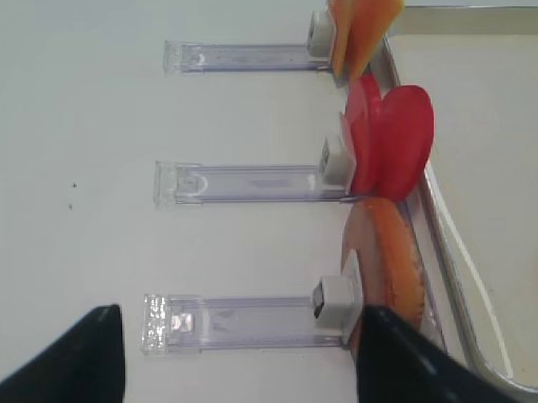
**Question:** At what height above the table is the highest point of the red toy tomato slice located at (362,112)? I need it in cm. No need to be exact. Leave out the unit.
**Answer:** 7

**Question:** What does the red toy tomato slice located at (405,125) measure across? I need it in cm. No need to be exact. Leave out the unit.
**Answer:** 4

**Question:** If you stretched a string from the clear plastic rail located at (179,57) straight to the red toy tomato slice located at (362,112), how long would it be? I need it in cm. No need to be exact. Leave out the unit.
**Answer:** 21

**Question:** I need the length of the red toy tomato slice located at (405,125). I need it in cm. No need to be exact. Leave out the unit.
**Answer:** 8

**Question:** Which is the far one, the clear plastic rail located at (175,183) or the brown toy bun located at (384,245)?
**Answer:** clear plastic rail

